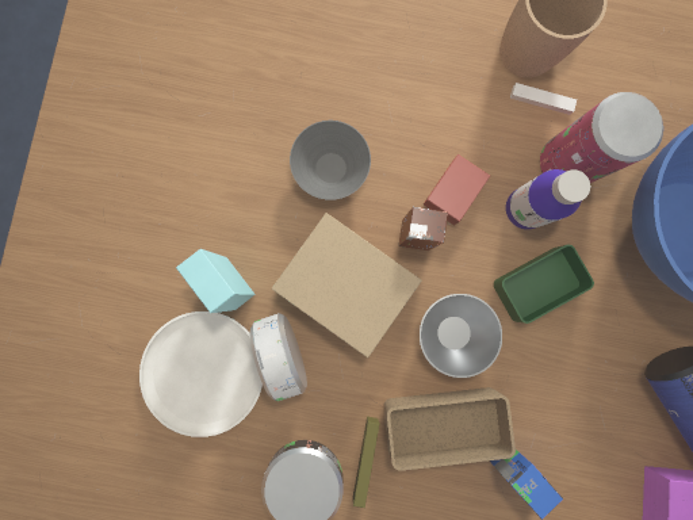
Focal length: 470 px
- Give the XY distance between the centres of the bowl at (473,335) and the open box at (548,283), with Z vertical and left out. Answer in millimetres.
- 111 mm
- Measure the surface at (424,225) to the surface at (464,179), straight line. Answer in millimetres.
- 98 mm
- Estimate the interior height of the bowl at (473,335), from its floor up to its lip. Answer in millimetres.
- 30 mm
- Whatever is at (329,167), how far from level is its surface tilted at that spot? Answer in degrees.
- 0 degrees
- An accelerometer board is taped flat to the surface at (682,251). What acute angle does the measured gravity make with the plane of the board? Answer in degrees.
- 90 degrees
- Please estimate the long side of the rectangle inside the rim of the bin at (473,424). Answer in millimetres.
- 121 mm
